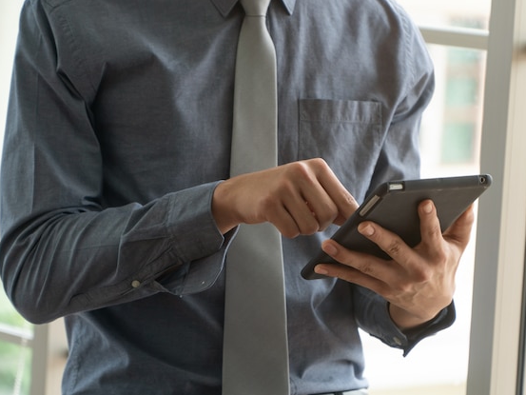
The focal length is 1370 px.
Prompt: Let me know the depth of the digital tablet. I need it in m. Round it. Tell me briefly.
Response: Somewhere near 1.4 metres.

Prompt: If I'm looking through this camera, how far away is the shirt chest pocket in m? Round it. Tell me briefly.
Response: The camera is 1.6 metres from the shirt chest pocket.

Prompt: what is distance of the point at (404, 187) to the camera
I need it in m. Round it. Tell me briefly.
Response: Somewhere near 1.3 metres.

